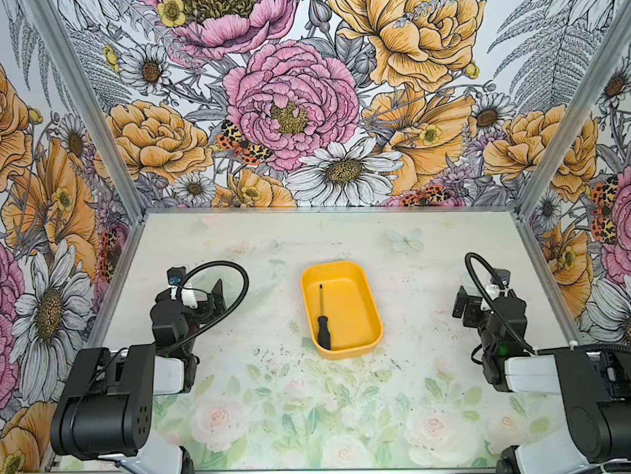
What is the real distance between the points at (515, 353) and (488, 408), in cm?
18.5
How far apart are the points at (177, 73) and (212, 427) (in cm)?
79.6
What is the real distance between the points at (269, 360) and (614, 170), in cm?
88.8
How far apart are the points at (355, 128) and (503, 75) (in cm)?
36.8
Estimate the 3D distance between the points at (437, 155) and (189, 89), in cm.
67.4
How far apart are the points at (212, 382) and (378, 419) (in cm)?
36.8
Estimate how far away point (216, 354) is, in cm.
94.4
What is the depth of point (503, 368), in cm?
70.0
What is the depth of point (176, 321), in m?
0.728
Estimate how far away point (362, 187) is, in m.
1.216
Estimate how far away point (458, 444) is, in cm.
82.5
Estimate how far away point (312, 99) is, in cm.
100.6
